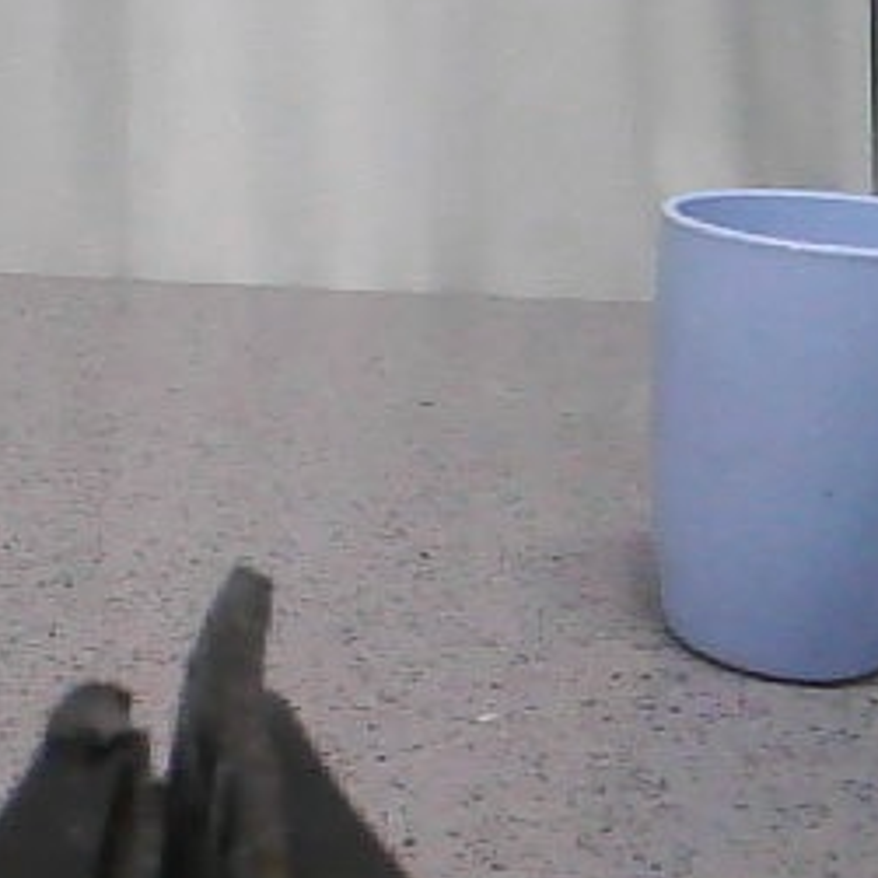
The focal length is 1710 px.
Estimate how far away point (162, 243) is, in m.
0.79
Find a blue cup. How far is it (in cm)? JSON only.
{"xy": [830, 323], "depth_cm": 36.8}
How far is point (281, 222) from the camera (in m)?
0.79
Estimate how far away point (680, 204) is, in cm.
41.7
